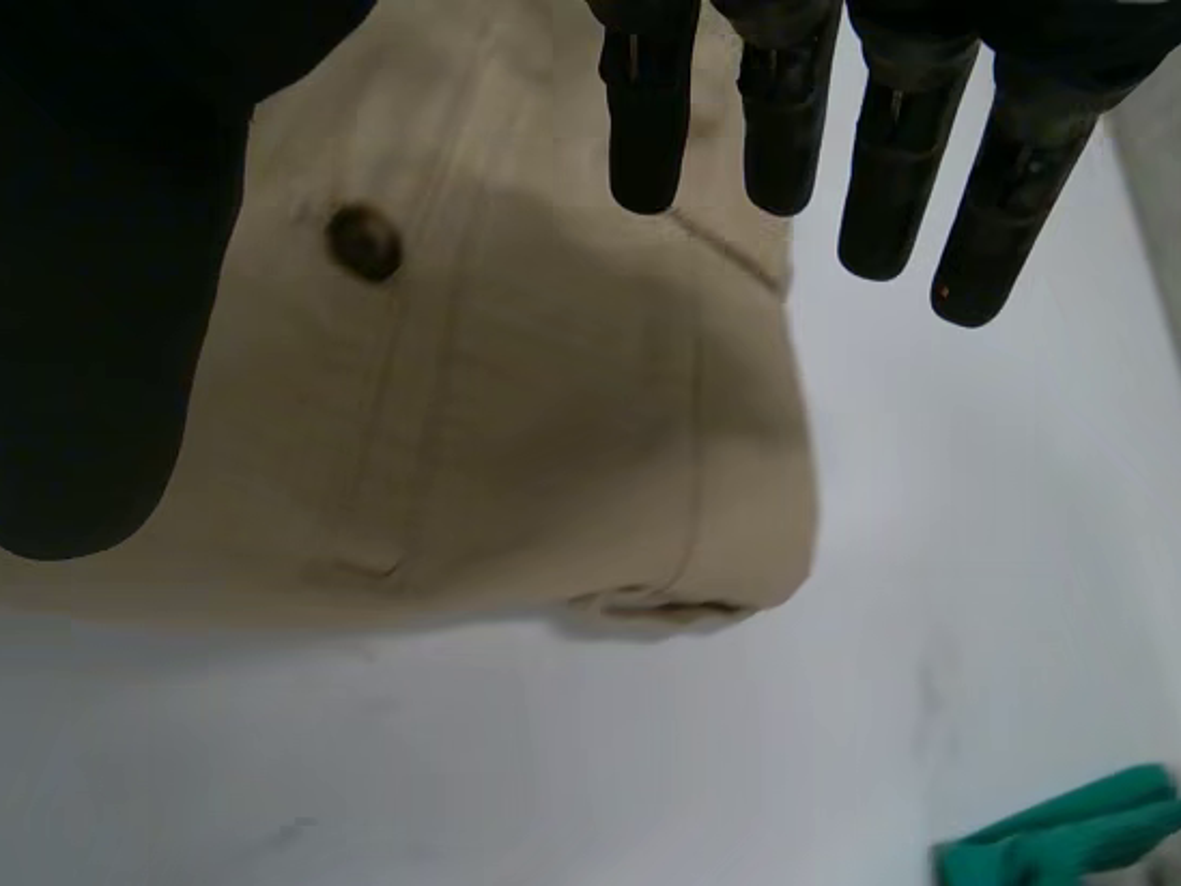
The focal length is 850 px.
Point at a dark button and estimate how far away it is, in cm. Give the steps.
Pixel: (360, 235)
Opposite edges: (332, 220), (398, 264)
Span in pixels = sqrt((398 - 332)^2 + (264 - 220)^2) = 79 px
Physical span ≈ 1.6 cm
Depth = focal length * physical span / span in pixels = 850 * 1.6 / 79 = 17.2 cm
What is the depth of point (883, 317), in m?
0.320
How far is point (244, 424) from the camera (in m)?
0.160
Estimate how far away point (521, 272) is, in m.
0.206
